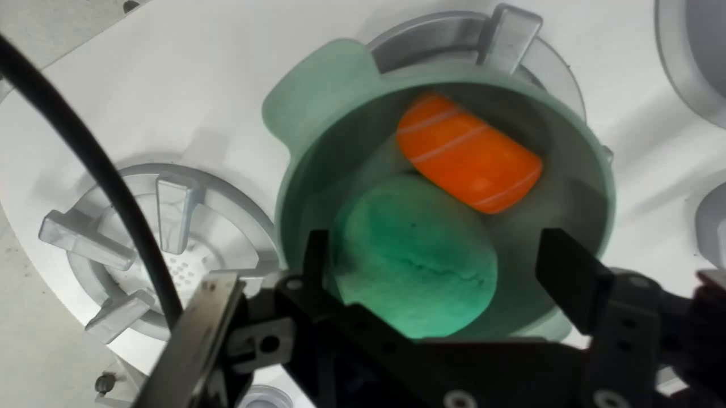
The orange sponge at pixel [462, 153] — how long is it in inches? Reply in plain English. Probably 2.1 inches.
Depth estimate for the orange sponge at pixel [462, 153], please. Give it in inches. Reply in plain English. Maybe 5.7 inches.
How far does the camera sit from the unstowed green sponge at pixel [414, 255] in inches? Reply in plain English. It's roughly 5.5 inches from the lens.
